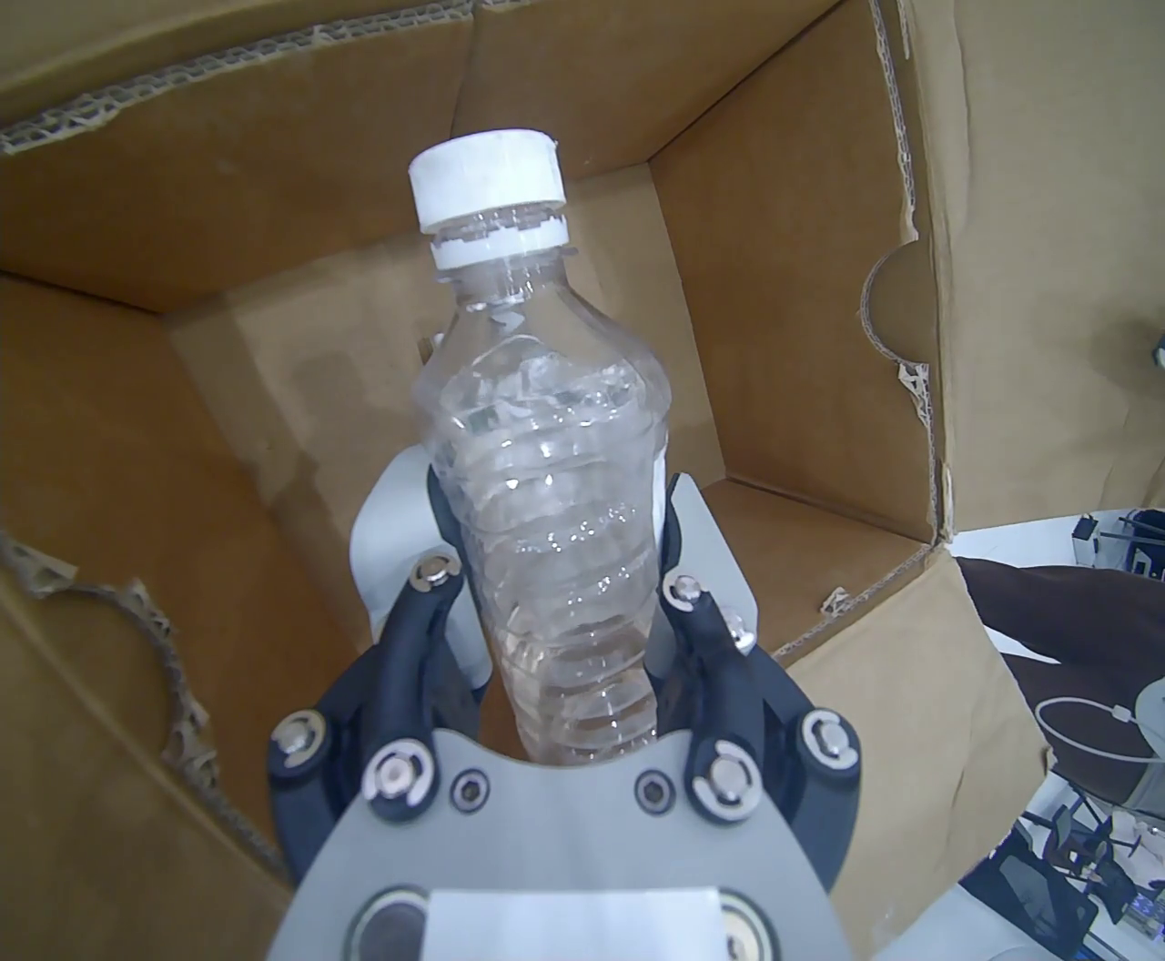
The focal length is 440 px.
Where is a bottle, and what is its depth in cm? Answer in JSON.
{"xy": [540, 405], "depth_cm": 8.8}
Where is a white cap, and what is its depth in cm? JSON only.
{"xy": [459, 178], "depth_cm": 8.0}
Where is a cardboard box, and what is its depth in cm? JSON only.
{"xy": [863, 348], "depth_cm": 21.0}
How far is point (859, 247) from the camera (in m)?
0.191
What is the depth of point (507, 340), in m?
0.090
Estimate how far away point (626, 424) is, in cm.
9.3
